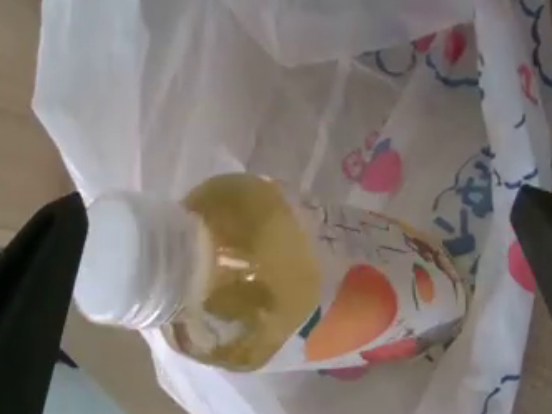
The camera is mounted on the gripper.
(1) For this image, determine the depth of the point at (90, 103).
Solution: Approximately 25.5 centimetres
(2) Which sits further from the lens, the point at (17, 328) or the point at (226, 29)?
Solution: The point at (226, 29)
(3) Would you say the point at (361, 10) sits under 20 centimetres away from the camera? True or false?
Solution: False
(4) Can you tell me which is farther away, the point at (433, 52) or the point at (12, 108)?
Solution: The point at (12, 108)
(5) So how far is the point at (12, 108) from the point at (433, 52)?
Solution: Approximately 42.4 centimetres
